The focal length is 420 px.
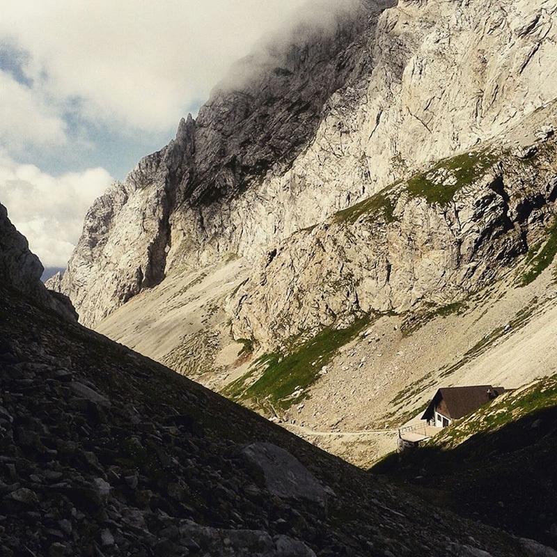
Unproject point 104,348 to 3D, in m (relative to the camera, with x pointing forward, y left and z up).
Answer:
(24.39, 10.17, -4.08)

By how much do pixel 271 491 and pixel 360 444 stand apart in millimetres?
61983

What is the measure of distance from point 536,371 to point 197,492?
58.1 metres

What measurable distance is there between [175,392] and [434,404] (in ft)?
162

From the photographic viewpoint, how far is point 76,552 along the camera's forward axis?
21.9ft

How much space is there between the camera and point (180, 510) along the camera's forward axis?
30.6ft

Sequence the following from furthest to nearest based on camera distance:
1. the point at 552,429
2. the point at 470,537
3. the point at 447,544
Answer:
the point at 552,429, the point at 470,537, the point at 447,544

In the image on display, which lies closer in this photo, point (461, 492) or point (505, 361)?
point (461, 492)

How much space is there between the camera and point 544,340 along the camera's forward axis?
59.9 m

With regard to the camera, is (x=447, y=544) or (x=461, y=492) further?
(x=461, y=492)

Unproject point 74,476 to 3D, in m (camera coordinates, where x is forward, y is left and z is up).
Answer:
(8.14, 3.96, -3.86)

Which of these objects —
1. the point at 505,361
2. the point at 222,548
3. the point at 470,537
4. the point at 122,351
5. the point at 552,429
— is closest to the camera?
the point at 222,548

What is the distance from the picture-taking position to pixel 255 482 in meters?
12.3

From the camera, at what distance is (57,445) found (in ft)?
29.5

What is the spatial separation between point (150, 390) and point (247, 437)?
15.8ft

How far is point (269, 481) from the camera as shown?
1257cm

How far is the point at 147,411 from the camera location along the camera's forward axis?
1474 cm

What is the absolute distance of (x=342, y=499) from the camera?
1554 cm

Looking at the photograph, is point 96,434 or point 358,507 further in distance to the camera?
point 358,507

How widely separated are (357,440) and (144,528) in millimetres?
69361

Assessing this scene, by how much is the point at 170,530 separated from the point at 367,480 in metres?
16.5

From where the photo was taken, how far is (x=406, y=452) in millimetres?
52750

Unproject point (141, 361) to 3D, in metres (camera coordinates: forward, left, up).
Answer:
(28.11, 9.20, -5.55)
